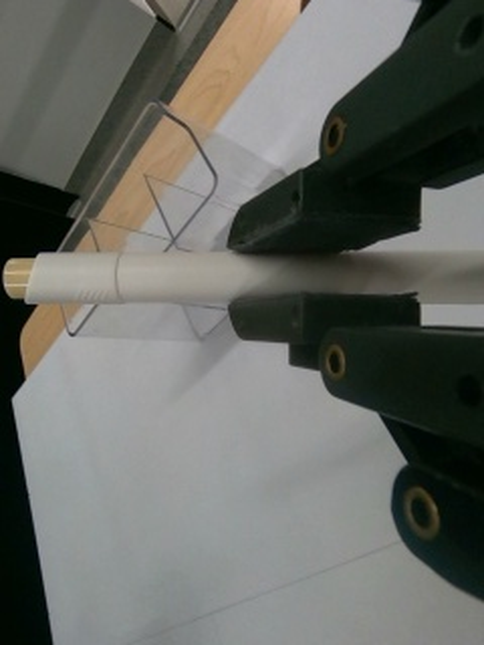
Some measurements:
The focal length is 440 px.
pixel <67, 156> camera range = 168 cm
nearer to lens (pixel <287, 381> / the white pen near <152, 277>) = The white pen near <152, 277>
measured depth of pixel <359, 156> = 6 cm
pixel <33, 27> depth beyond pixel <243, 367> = 99 cm
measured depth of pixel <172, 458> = 34 cm
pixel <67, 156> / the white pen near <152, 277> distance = 183 cm
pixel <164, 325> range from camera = 28 cm
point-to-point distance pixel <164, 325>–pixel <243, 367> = 6 cm
